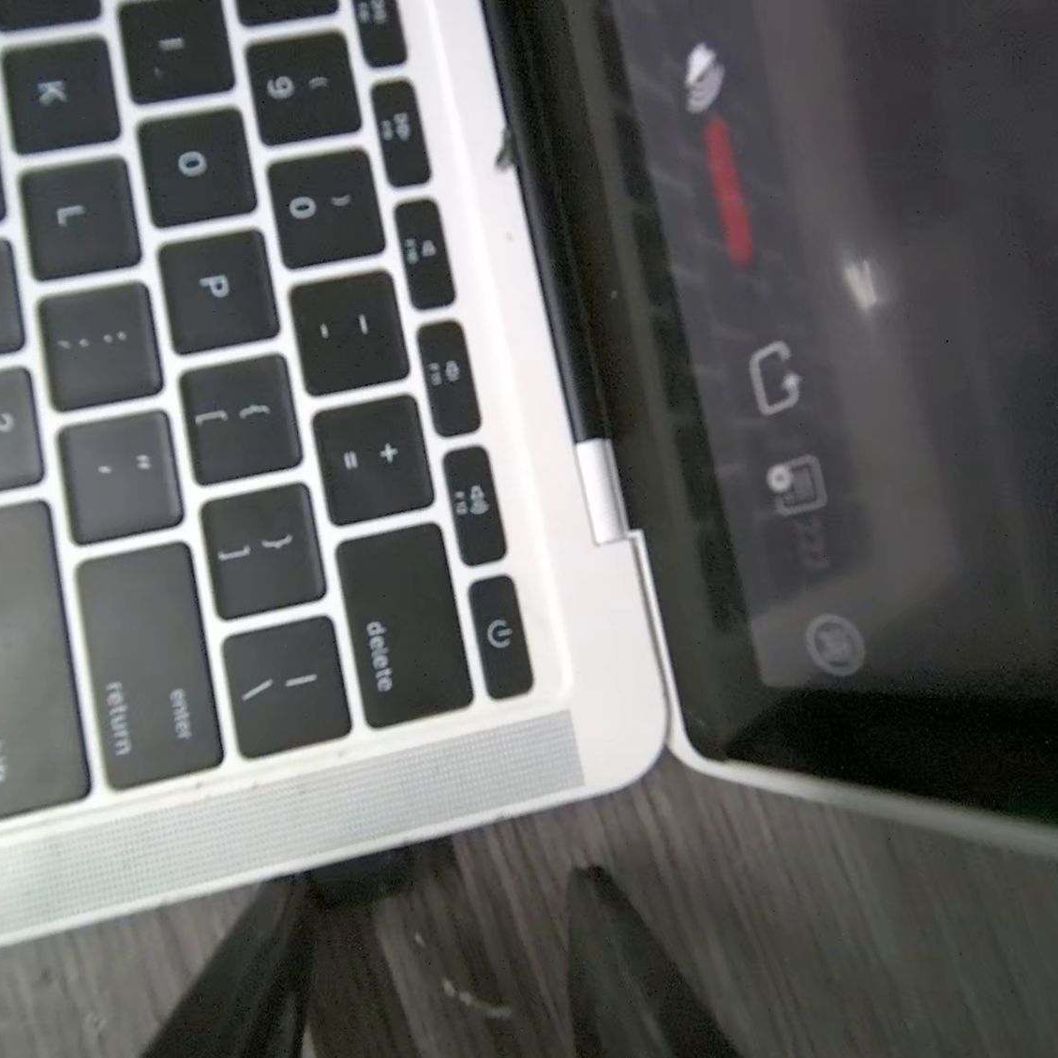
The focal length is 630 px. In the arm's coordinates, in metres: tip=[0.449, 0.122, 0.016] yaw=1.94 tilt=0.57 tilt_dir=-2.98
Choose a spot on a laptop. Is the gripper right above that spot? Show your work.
Laptop: at (291, 409)
Going straight down, the gripper lands at: (451, 887)
Gap right in the image ≈ -0.025 m
Gap up in the image ≈ 0.068 m
Image right, in the arm's axes = (cos(yaw), sin(yaw)) = (cos(1.94), sin(1.94)) = (-0.361, 0.933)
Image up, in the arm's axes = (-sin(yaw), cos(yaw)) = (-0.933, -0.361)
Move = gap right * image right + gap up * image up = -0.025 * (-0.361, 0.933) + 0.068 * (-0.933, -0.361) = (-0.054, -0.048) m
Goal = tip + move = (0.449, 0.122) + (-0.054, -0.048) = (0.395, 0.074) m
Length of the move = sqrt((-0.054)^2 + (-0.048)^2) = 0.072 m
Lined up (within 0.02 m)? 0.072 >= 0.02, so no
